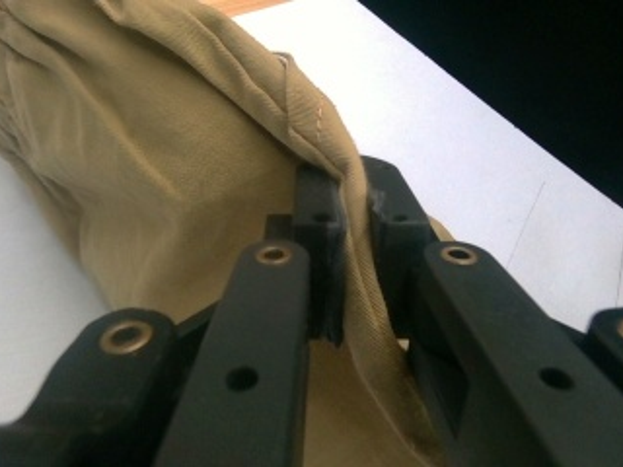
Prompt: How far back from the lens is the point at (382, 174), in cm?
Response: Relative to the camera, the point at (382, 174) sits at a depth of 11.2 cm.

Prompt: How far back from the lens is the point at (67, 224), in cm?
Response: Relative to the camera, the point at (67, 224) sits at a depth of 19.2 cm.

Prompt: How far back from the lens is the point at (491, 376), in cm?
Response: Relative to the camera, the point at (491, 376) sits at a depth of 5.5 cm.

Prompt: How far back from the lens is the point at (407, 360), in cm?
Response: Relative to the camera, the point at (407, 360) sits at a depth of 8.8 cm.

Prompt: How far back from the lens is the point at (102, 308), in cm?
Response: Relative to the camera, the point at (102, 308) sits at a depth of 18.6 cm.

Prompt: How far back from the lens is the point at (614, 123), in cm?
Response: Relative to the camera, the point at (614, 123) sits at a depth of 80.6 cm.

